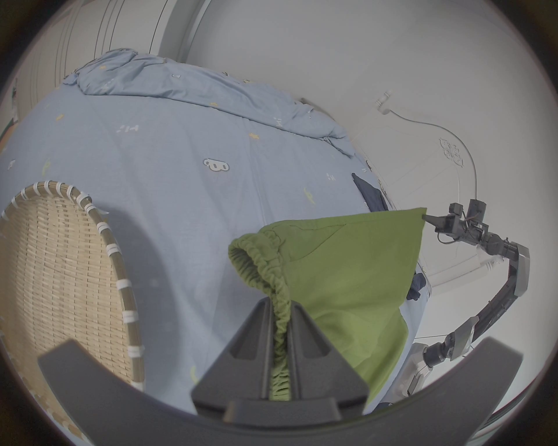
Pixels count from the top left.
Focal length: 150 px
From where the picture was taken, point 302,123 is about 58 centimeters away.
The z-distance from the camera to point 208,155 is 27 centimeters.
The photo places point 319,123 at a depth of 66 centimeters.
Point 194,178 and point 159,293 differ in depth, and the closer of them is point 159,293.
